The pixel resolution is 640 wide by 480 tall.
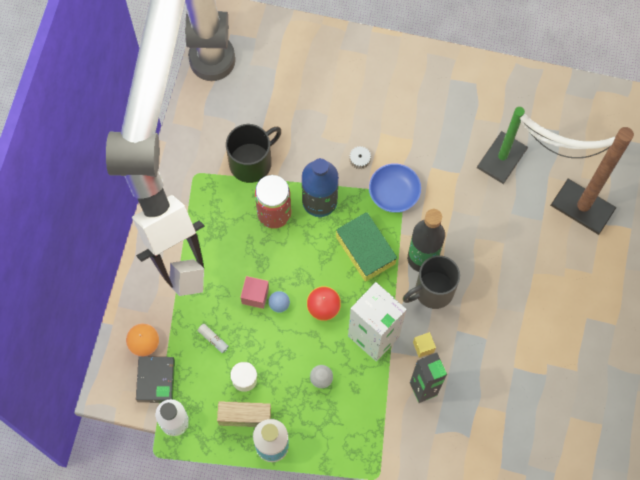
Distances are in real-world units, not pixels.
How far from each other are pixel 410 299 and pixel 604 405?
0.408 metres

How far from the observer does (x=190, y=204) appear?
2401 millimetres

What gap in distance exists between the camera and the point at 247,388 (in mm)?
2258

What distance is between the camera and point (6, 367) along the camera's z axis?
2431 mm

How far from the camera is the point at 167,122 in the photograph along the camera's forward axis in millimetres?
2458

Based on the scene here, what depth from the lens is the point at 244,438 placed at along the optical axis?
88.62 inches

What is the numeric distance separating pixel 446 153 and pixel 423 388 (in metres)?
0.520

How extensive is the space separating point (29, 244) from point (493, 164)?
924mm

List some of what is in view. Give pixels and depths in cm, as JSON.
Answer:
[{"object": "box", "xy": [428, 377], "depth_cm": 210.6}]

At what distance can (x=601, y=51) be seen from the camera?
351.4 cm

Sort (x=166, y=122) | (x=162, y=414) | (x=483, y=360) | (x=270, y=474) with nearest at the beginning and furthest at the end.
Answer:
(x=162, y=414) < (x=483, y=360) < (x=166, y=122) < (x=270, y=474)

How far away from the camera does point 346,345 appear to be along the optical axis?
7.577 ft

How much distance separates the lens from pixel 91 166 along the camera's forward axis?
8.933ft

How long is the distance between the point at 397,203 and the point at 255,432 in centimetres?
54.6

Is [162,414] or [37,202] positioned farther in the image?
[37,202]

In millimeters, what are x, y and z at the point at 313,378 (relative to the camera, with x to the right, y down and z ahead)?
(-12, 254, 2252)

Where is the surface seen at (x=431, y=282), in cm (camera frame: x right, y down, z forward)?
(21.3, 8.1, 234.7)

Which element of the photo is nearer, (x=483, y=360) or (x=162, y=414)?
(x=162, y=414)
